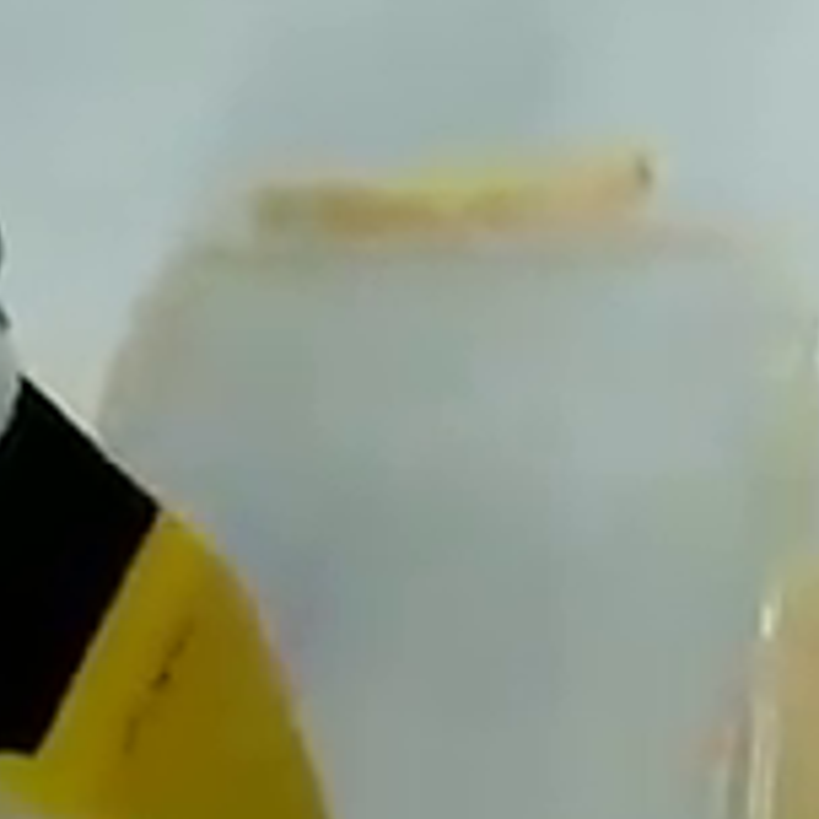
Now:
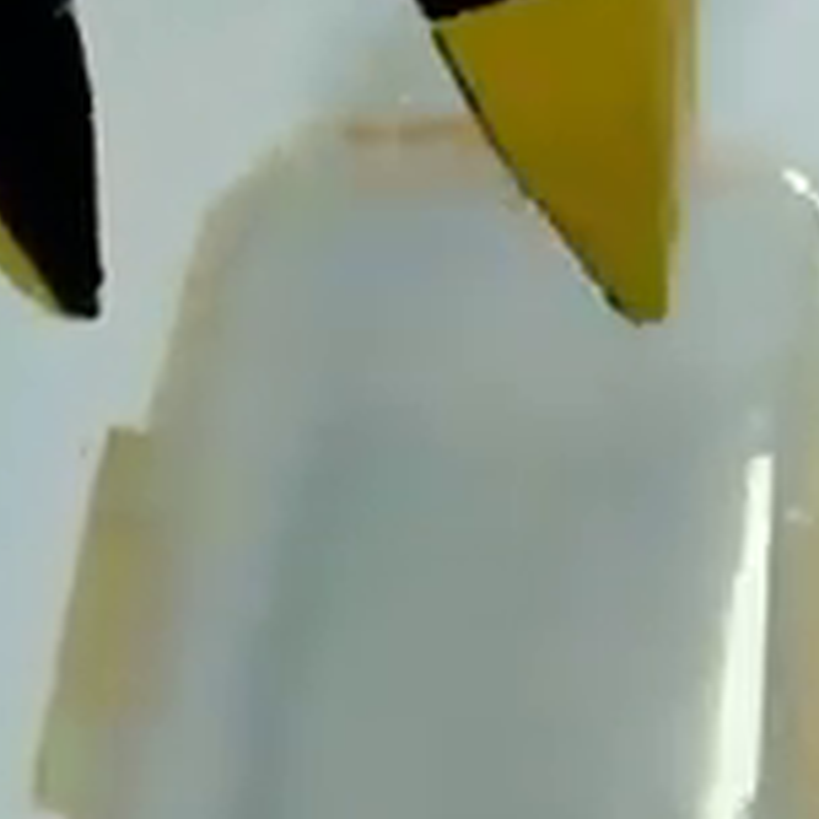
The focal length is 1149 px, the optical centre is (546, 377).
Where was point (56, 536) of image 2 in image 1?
hidden
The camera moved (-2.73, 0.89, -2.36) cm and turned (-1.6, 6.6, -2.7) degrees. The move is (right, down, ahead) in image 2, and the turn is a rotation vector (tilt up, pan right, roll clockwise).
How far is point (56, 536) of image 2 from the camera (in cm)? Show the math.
Same point in image 1: hidden, so can't triangulate
Depth ~ 24.8 cm
